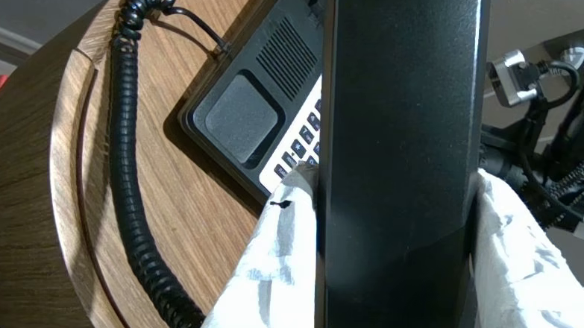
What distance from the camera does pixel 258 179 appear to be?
0.380 m

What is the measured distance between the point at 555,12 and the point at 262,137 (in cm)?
47.5

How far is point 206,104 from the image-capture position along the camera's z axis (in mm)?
356

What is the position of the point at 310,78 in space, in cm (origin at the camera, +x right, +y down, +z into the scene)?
(1.8, -7.3, 42.8)

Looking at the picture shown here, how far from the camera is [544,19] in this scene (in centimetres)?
63.7

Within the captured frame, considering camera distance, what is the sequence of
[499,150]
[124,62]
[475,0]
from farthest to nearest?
[499,150] → [124,62] → [475,0]

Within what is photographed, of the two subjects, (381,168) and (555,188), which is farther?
(555,188)

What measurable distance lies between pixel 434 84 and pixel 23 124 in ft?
0.975

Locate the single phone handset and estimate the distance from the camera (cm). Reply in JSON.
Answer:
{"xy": [401, 177], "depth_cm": 11.8}

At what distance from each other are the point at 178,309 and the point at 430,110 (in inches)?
9.39

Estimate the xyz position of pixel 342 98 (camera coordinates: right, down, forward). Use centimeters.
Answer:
(1.3, -1.6, 12.0)

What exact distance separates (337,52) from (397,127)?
0.076 ft

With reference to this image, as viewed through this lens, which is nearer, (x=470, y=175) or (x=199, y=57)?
(x=470, y=175)

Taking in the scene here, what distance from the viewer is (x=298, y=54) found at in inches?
16.60

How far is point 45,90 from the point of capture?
0.324 metres

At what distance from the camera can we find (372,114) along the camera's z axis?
119mm

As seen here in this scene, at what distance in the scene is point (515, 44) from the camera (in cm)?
69.6

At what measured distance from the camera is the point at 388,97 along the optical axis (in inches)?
4.64
